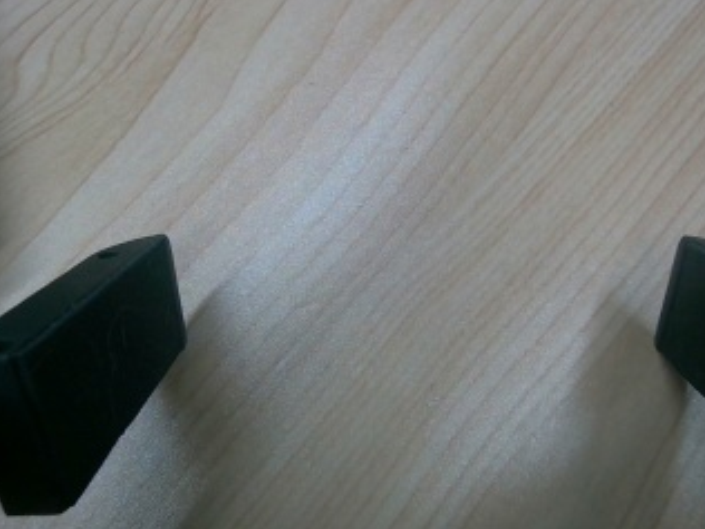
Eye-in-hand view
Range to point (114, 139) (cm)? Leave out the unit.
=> 11.7
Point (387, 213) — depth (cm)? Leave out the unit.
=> 10.6
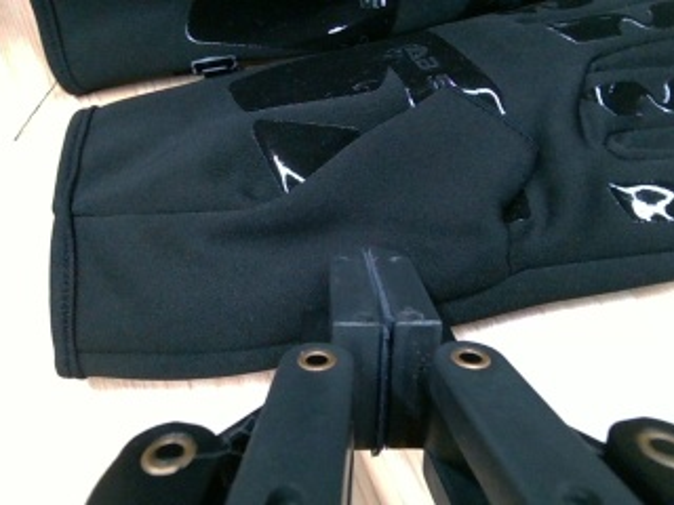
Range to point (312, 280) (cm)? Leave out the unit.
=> 13.0
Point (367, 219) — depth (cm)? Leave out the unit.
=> 14.2
